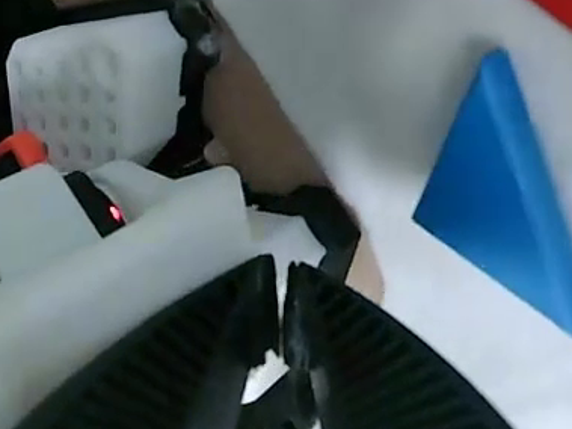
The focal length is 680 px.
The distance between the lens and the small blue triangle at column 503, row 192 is 10.8 centimetres.
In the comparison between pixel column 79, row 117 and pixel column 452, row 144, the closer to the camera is pixel column 452, row 144.
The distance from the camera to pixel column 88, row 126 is 16.4 centimetres.
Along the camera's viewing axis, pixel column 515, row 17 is 10.0 centimetres out.
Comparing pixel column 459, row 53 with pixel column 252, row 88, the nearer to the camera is pixel column 459, row 53.
